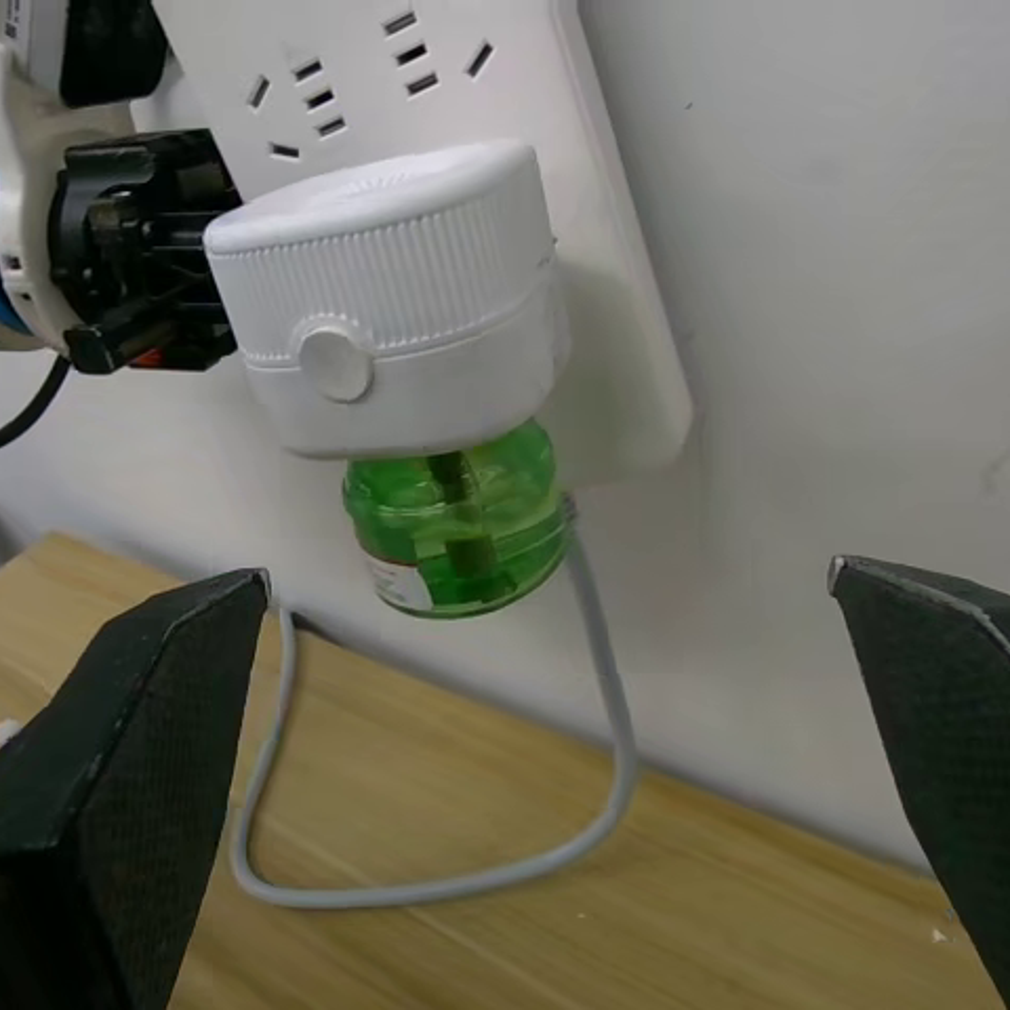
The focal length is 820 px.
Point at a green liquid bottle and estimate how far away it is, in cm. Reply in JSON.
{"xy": [503, 548], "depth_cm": 15.5}
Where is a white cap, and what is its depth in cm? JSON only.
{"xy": [390, 295], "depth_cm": 11.6}
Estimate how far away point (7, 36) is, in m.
0.19
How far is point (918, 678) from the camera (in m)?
0.08
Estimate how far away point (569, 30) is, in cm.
17.3
